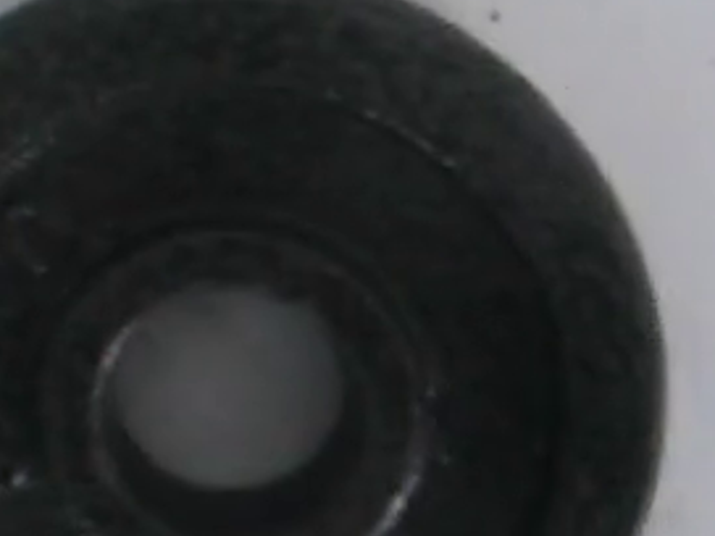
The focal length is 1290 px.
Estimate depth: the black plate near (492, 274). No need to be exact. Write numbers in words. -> fourteen centimetres
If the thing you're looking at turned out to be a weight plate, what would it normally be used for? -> Adding weight to a bar for exercise
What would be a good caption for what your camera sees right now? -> A close-up of a dark, round object with a hole in it against a pale surface.
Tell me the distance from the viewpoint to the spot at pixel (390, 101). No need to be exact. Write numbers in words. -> thirteen centimetres
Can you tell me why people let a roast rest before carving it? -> Resting lets the meat hold on to more of its juices when it's cut.
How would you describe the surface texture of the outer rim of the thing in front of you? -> Slightly rough and mottled
